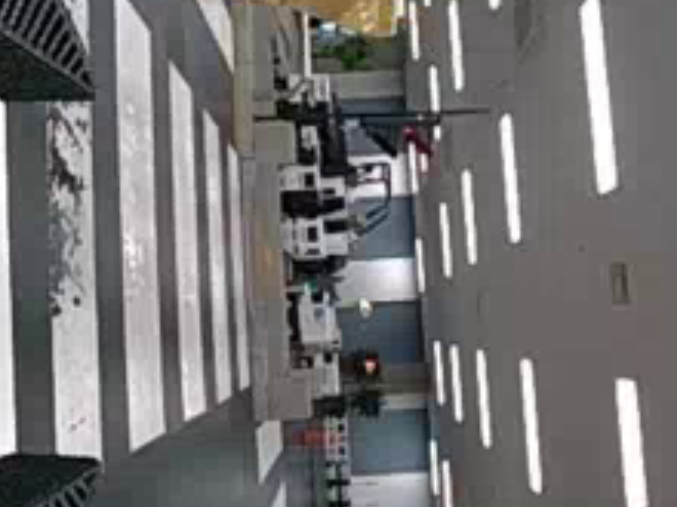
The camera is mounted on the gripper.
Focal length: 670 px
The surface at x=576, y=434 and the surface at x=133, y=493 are 3.41 metres apart.
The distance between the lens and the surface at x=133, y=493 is 3.03 metres.
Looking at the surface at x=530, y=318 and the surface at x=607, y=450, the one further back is the surface at x=530, y=318.
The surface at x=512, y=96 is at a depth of 6.50 metres.
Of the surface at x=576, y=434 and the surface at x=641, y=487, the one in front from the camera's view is the surface at x=641, y=487.
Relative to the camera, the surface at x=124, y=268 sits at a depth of 3.12 metres.
